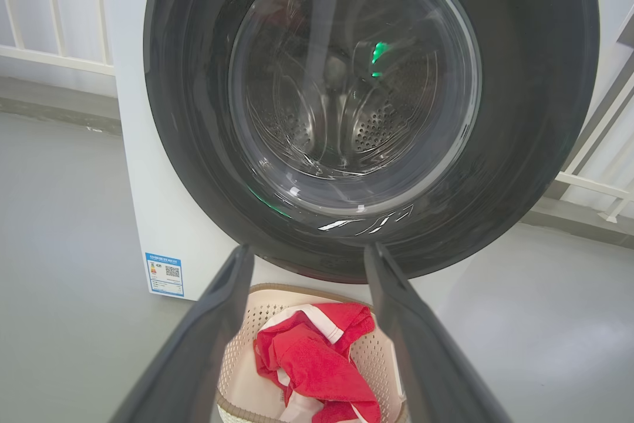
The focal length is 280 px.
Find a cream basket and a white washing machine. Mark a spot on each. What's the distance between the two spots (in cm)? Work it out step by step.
Cream basket: at (250, 397), depth: about 46.4 cm
White washing machine: at (344, 124), depth: about 41.4 cm
Gap across the image: about 46.2 cm
Depth gap = 46.4 - 41.4 = 5.0 cm
Distance = sqrt(gap across the image^2 + depth gap^2) = sqrt(46.2^2 + 5.0^2) = 46.5 cm
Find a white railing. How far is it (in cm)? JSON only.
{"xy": [17, 51], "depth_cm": 103.4}
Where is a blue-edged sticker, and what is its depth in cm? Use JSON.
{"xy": [164, 266], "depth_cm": 53.7}
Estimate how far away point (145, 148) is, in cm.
41.1
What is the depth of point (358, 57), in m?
0.362
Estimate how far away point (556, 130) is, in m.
0.292
